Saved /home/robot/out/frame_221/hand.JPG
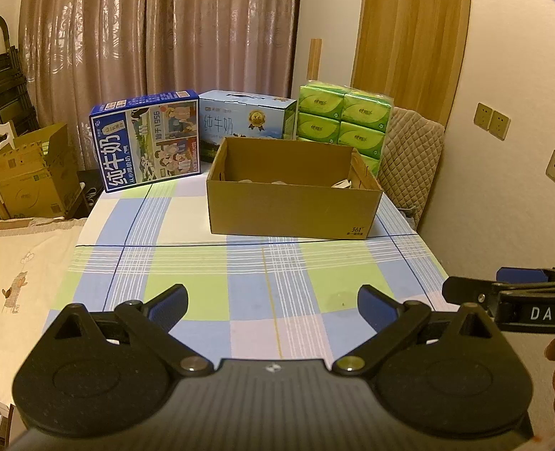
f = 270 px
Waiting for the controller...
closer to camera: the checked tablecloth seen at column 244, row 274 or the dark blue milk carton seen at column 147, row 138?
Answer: The checked tablecloth.
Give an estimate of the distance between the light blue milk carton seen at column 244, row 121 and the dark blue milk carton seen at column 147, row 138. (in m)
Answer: 0.251 meters.
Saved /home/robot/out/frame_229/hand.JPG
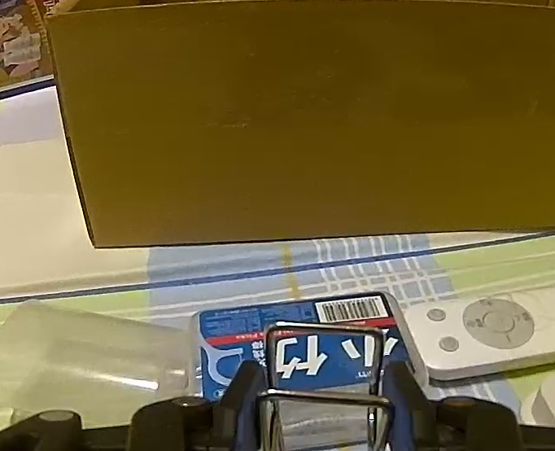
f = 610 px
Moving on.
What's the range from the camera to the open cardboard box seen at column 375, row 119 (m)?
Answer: 0.272 meters.
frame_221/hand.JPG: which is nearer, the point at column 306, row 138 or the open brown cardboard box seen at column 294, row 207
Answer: The open brown cardboard box seen at column 294, row 207.
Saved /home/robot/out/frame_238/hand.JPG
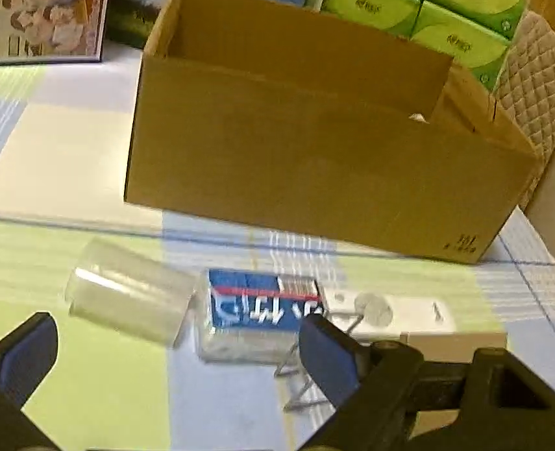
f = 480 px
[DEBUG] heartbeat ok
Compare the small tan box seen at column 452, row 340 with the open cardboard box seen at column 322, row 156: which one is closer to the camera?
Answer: The small tan box.
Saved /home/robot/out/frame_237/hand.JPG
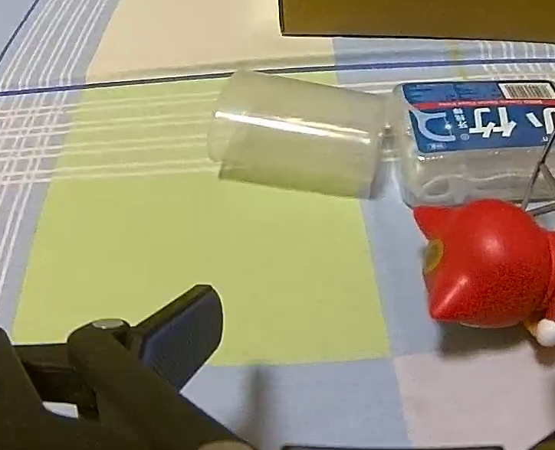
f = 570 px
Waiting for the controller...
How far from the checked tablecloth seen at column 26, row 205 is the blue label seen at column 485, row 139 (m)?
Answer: 0.208 meters.
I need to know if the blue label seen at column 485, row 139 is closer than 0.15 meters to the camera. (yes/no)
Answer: No.
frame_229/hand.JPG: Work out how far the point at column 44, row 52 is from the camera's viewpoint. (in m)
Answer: 0.479 meters.
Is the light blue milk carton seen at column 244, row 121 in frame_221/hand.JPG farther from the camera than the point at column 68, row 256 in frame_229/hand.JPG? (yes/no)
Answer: Yes.
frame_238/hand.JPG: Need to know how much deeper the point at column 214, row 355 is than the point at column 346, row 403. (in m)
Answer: 0.201 meters.
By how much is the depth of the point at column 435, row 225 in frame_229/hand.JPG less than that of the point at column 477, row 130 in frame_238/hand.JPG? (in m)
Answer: 0.146 meters.
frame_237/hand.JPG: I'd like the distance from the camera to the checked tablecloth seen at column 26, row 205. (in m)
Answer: 0.252 meters.
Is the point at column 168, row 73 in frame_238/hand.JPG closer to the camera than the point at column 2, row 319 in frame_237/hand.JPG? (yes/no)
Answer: No.
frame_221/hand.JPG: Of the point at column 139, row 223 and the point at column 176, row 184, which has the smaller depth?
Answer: The point at column 139, row 223.
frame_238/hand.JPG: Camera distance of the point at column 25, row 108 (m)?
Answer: 0.416 meters.
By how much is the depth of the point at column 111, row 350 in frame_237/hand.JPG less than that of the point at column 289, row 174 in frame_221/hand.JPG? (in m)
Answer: 0.588 meters.
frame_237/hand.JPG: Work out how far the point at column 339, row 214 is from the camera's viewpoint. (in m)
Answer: 0.238 meters.
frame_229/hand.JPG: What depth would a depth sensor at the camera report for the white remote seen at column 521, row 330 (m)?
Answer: 0.237 meters.
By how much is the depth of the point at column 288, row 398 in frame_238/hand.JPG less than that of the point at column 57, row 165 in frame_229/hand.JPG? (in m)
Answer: 0.106 meters.
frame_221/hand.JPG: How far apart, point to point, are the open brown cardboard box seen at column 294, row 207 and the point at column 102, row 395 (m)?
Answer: 0.464 meters.
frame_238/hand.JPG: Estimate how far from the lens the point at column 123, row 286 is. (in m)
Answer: 0.270 meters.
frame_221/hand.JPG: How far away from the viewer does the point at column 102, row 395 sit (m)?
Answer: 0.041 meters.
